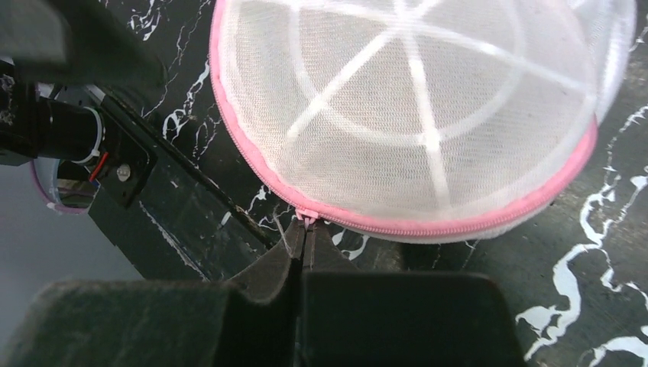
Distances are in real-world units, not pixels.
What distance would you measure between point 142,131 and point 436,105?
0.343m

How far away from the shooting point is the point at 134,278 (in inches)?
13.60

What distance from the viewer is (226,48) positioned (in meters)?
0.137

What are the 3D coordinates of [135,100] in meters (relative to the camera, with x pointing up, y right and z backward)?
(0.097, -0.211, -0.368)

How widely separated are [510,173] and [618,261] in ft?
0.437

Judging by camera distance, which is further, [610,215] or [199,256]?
[199,256]

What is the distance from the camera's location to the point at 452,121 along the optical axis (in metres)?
0.116

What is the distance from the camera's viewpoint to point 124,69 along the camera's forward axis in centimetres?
17.4

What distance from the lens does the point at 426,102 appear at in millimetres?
117

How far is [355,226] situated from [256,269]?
0.052m

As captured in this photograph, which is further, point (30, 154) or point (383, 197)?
point (30, 154)

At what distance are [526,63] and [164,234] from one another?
1.079 feet

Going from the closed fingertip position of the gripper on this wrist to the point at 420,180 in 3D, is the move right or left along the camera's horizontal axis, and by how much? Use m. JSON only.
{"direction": "right", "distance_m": 0.043}

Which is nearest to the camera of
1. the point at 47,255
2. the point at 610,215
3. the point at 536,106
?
the point at 536,106

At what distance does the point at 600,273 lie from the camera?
190mm

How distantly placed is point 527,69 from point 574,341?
0.569 ft

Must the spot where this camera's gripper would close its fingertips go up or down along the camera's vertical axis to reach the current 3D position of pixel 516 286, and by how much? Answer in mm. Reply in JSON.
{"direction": "down", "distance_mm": 45}

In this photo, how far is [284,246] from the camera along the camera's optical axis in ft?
0.350

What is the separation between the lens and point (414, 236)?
0.125 meters

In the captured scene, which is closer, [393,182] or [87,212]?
[393,182]

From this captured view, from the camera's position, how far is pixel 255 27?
0.445 ft

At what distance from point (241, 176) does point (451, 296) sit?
28.1 cm

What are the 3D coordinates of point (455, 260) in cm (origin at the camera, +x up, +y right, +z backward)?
(-4.9, 8.8, -22.2)

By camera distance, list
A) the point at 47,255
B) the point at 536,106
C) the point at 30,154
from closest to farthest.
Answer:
the point at 536,106, the point at 30,154, the point at 47,255

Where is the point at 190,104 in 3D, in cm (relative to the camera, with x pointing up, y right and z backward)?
(8.3, -13.5, -33.2)

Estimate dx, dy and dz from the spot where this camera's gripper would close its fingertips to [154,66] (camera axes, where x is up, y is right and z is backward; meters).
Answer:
(0.083, -0.085, -0.030)

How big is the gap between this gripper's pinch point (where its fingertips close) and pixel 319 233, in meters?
0.029
